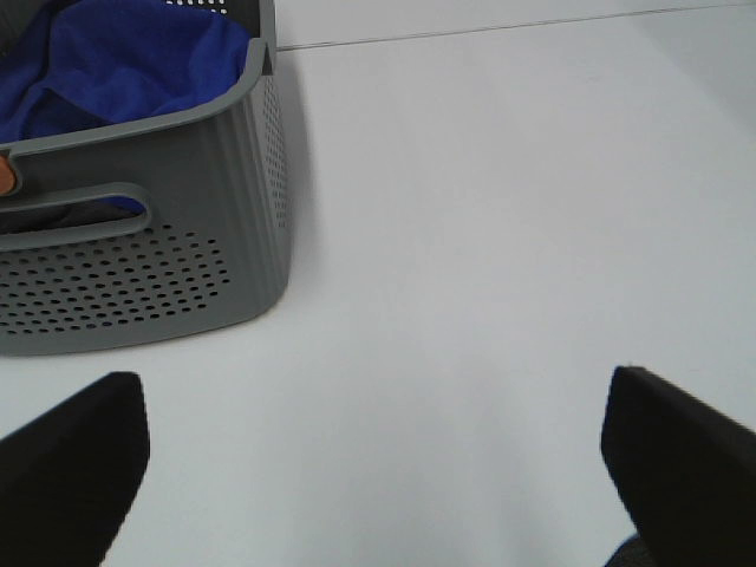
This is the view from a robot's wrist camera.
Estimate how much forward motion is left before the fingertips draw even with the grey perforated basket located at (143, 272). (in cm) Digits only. 23.5
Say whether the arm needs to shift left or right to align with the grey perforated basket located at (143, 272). left
